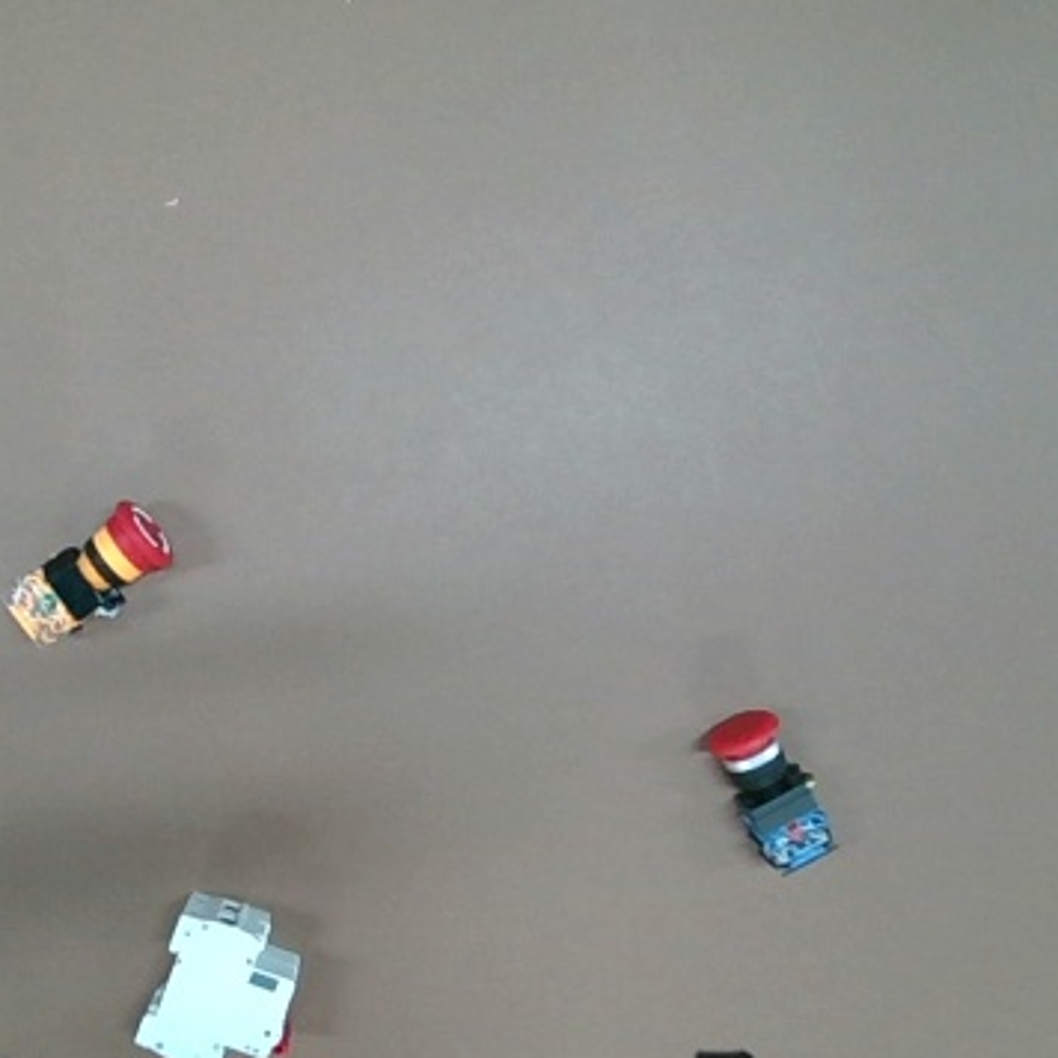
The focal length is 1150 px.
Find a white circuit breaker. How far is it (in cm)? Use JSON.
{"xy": [224, 1003], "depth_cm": 57.0}
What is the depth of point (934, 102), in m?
0.55
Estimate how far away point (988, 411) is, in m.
0.57
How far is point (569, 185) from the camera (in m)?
0.55
